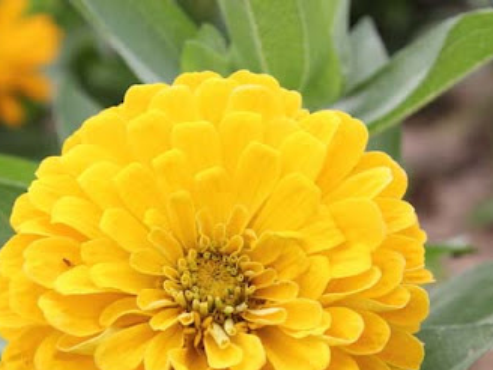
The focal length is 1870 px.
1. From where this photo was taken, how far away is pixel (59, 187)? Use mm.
approximately 369 mm
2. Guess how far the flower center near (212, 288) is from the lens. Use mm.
approximately 375 mm
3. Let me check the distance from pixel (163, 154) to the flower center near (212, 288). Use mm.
approximately 29 mm
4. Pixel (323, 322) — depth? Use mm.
approximately 353 mm
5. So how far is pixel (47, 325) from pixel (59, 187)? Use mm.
approximately 28 mm
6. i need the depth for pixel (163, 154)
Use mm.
approximately 367 mm
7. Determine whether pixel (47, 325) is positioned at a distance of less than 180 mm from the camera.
no
